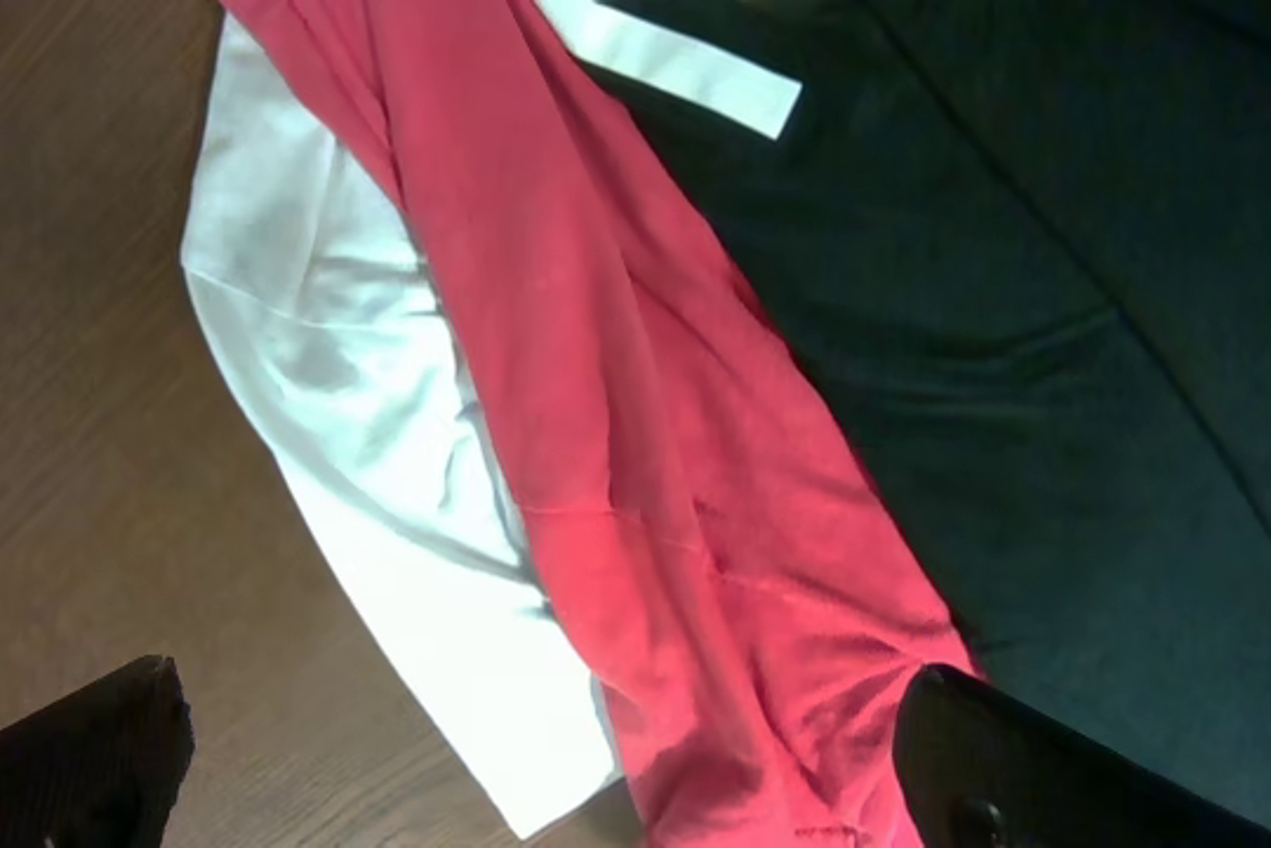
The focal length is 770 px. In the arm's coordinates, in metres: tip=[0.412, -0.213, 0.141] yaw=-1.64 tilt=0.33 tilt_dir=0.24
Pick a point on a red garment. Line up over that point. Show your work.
Red garment: at (617, 425)
Spot straight below the gripper: (589, 490)
Error right in the picture ≈ 0.008 m
Error up in the picture ≈ 0.019 m
Picture right, in the arm's axes = (cos(yaw), sin(yaw)) = (cos(-1.64), sin(-1.64)) = (-0.069, -0.998)
Picture up, in the arm's axes = (-sin(yaw), cos(yaw)) = (0.998, -0.069)
Move = error right * picture right + error up * picture up = 0.008 * (-0.069, -0.998) + 0.019 * (0.998, -0.069) = (0.018, -0.009) m
New position = tip + move = (0.412, -0.213) + (0.018, -0.009) = (0.430, -0.222) m
Length of the move = sqrt(0.018^2 + (-0.009)^2) = 0.02012 m
Lined up before the move (within 0.02 m)? 0.02012 >= 0.02, so no
